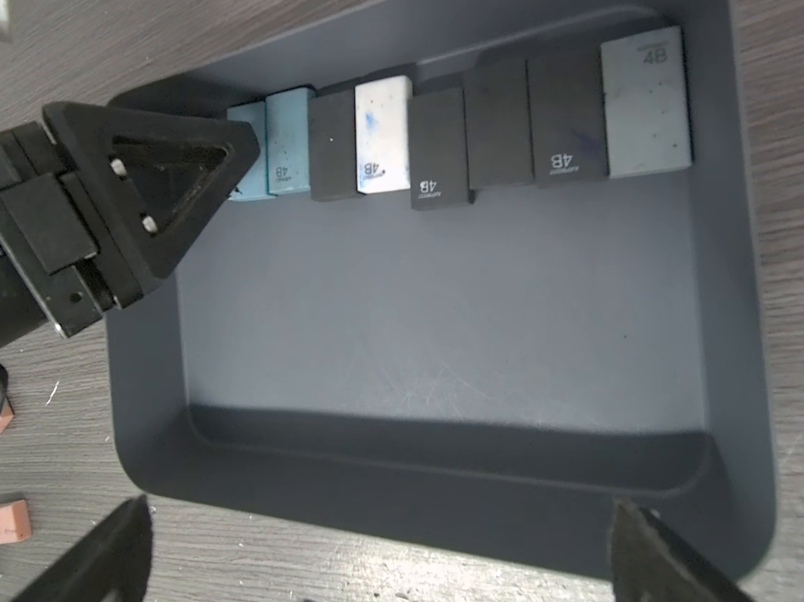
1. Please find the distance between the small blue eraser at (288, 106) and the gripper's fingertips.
Around 18.3 centimetres
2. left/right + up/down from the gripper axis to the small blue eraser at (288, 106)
Left by 5.2 centimetres; up by 4.4 centimetres
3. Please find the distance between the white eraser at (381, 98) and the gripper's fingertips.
Around 15.8 centimetres
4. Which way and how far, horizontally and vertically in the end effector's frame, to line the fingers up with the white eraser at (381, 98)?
Left by 0.6 centimetres; up by 5.1 centimetres
